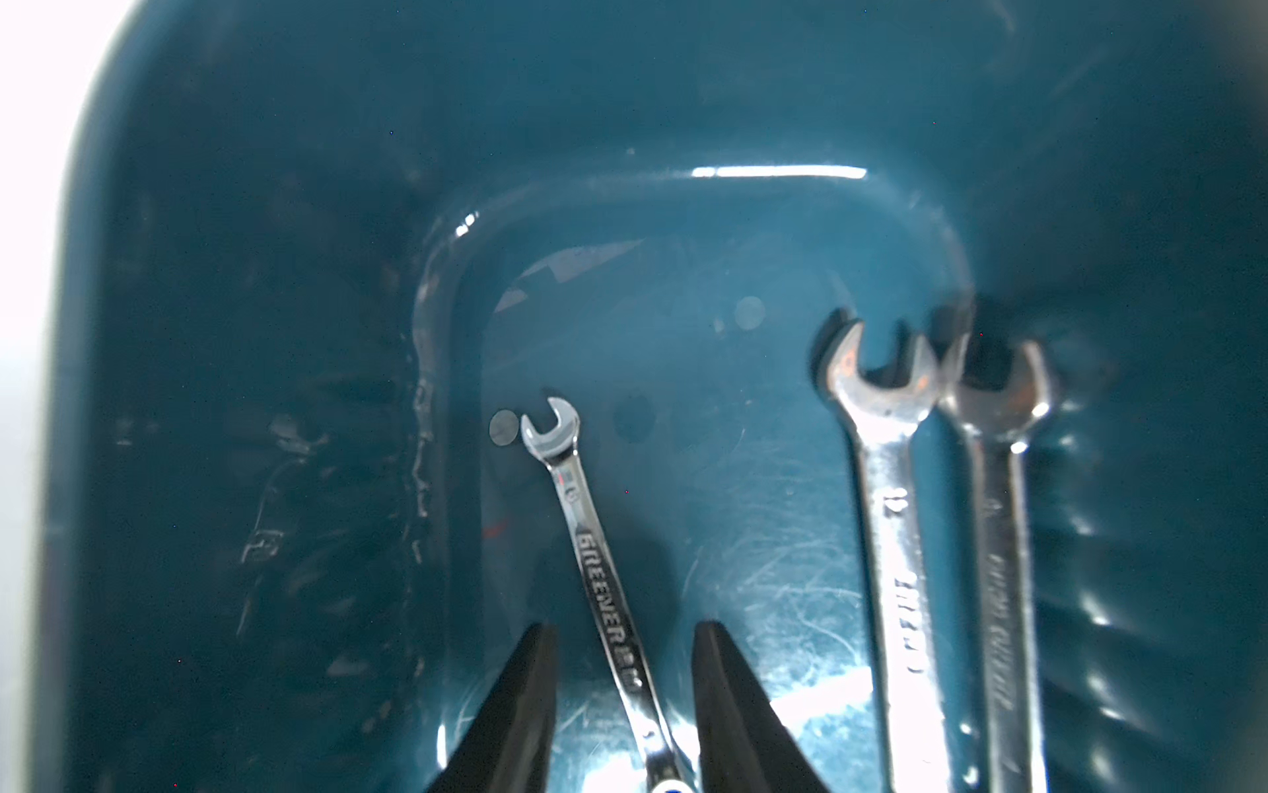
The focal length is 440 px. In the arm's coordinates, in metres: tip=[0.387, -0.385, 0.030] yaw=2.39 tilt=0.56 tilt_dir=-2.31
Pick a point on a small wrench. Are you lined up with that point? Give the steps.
Small wrench: at (603, 584)
Where the gripper would land: (629, 618)
Gap right in the image ≈ -0.005 m
Gap up in the image ≈ 0.007 m
Image right, in the arm's axes = (cos(yaw), sin(yaw)) = (cos(2.39), sin(2.39)) = (-0.731, 0.683)
Image up, in the arm's axes = (-sin(yaw), cos(yaw)) = (-0.683, -0.731)
Move = gap right × image right + gap up × image up = -0.005 × (-0.731, 0.683) + 0.007 × (-0.683, -0.731) = (-0.001, -0.009) m
Goal = tip + move = (0.387, -0.385) + (-0.001, -0.009) = (0.386, -0.394) m
Length of the move = √((-0.001)² + (-0.009)²) = 0.009 m
Lined up (within 0.02 m)? 0.009 < 0.02, so yes
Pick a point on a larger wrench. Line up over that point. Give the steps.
Larger wrench: at (883, 495)
Where the gripper would land: (629, 618)
Gap right in the image ≈ 0.061 m
Gap up in the image ≈ 0.027 m
Image right, in the arm's axes = (cos(yaw), sin(yaw)) = (cos(2.39), sin(2.39)) = (-0.731, 0.683)
Image up, in the arm's axes = (-sin(yaw), cos(yaw)) = (-0.683, -0.731)
Move = gap right × image right + gap up × image up = 0.061 × (-0.731, 0.683) + 0.027 × (-0.683, -0.731) = (-0.063, 0.022) m
Goal = tip + move = (0.387, -0.385) + (-0.063, 0.022) = (0.324, -0.363) m
Length of the move = √((-0.063)² + 0.022²) = 0.067 m
Lined up to begin with (within 0.02 m)? 0.067 ≥ 0.02, so no
